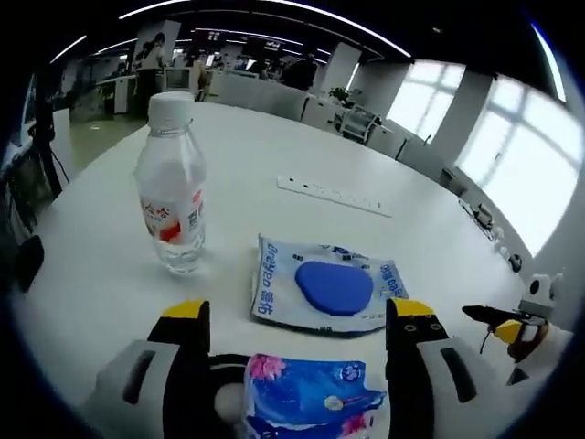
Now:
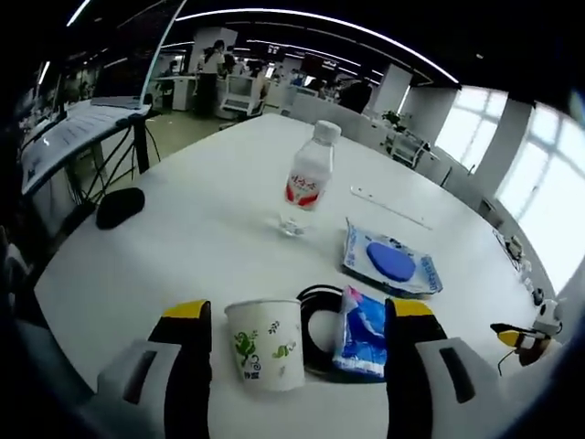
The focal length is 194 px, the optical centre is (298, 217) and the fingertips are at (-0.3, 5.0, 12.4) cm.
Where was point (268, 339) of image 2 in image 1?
out of view
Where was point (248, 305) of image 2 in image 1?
out of view
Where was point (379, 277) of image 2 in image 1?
[315, 320]
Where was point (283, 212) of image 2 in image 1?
[157, 248]
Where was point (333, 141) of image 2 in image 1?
[178, 125]
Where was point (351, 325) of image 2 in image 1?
[255, 426]
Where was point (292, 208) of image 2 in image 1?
[161, 243]
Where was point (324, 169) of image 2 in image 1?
[172, 183]
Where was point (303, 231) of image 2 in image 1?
[198, 265]
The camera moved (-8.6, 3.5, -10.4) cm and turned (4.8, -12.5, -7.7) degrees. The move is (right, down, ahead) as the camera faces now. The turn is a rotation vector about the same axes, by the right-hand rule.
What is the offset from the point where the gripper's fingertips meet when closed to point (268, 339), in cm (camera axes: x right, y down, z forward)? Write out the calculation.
Same point in image 1: out of view, so can't triangulate
Depth ≈ 12.7 cm
Right of the camera ≈ -2.3 cm
Down from the camera ≈ 9.4 cm
From the fingertips = (right, down, depth) - fingertips = (-2.3, 9.4, 12.7) - (-0.3, 5.0, 12.4) = (-2.0, 4.4, 0.3) cm
Would the fingertips close on that exact spot? no
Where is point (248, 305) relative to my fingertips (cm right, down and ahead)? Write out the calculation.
Same point in image 1: out of view, so can't triangulate
Depth ≈ 14.2 cm
Right of the camera ≈ -4.1 cm
Down from the camera ≈ 7.1 cm
From the fingertips = (right, down, depth) - fingertips = (-4.1, 7.1, 14.2) - (-0.3, 5.0, 12.4) = (-3.8, 2.1, 1.8) cm
Would the fingertips close on that exact spot? no
